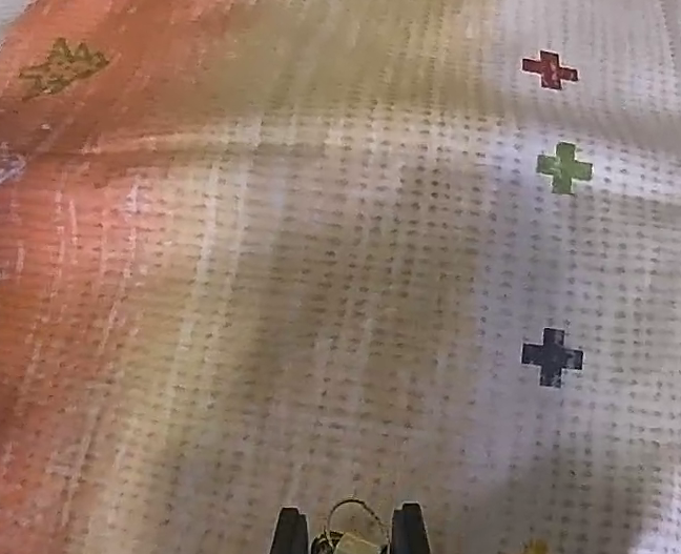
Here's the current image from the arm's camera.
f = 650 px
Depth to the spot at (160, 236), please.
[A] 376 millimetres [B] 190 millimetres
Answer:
B
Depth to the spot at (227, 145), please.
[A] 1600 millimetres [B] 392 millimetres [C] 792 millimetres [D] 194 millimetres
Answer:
D
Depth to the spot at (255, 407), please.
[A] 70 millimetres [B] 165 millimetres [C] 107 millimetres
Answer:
B
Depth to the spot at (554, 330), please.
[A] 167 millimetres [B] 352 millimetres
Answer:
A
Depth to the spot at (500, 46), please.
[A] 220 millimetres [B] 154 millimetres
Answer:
A
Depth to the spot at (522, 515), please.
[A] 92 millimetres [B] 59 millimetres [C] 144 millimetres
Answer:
C
